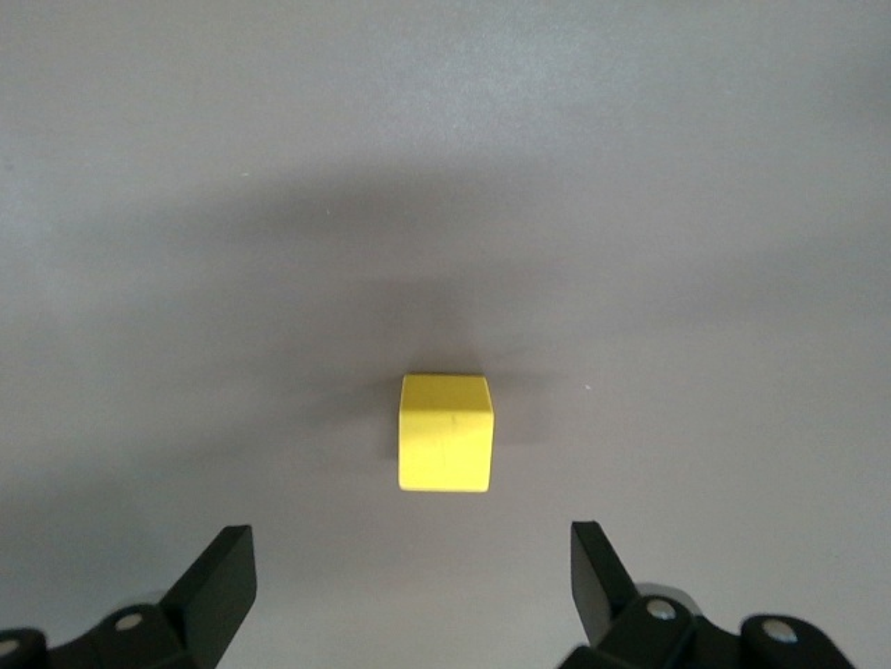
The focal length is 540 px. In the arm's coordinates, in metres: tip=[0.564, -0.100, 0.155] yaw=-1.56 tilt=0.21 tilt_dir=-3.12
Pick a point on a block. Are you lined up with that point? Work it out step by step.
Block: at (447, 432)
Spot straight below the gripper: (426, 346)
Gap right in the picture ≈ 0.012 m
Gap up in the picture ≈ -0.034 m
Picture right, in the arm's axes = (cos(yaw), sin(yaw)) = (cos(-1.56), sin(-1.56)) = (0.011, -1.000)
Picture up, in the arm's axes = (-sin(yaw), cos(yaw)) = (1.000, 0.011)
Move = gap right × picture right + gap up × picture up = 0.012 × (0.011, -1.000) + (-0.034) × (1.000, 0.011) = (-0.034, -0.012) m
New position = tip + move = (0.564, -0.100) + (-0.034, -0.012) = (0.530, -0.112) m
Distance to move = √((-0.034)² + (-0.012)²) = 0.036 m
Lined up (within 0.02 m)? 0.036 ≥ 0.02, so no
